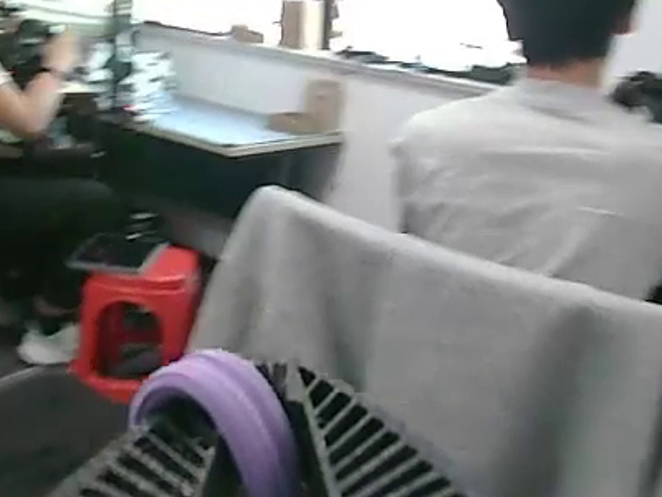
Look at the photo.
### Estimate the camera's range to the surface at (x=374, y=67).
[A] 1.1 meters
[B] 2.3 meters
B

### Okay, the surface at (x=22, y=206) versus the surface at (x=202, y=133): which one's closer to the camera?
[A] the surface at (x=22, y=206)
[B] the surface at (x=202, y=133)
A

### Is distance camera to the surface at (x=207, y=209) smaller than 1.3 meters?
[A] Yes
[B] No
B

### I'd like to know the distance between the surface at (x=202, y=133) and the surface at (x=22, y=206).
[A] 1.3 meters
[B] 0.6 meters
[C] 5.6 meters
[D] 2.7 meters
B

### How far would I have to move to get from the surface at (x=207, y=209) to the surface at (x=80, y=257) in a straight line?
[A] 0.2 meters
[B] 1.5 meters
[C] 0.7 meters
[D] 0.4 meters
C

